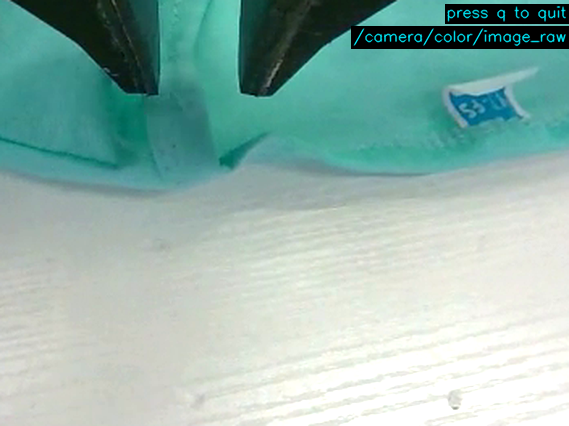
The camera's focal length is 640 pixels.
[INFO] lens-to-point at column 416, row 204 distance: 0.180 metres
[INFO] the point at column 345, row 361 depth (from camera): 0.166 metres
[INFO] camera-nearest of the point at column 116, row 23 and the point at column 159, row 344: the point at column 116, row 23
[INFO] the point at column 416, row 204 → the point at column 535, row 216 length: 0.035 metres
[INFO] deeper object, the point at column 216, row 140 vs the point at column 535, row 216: the point at column 535, row 216
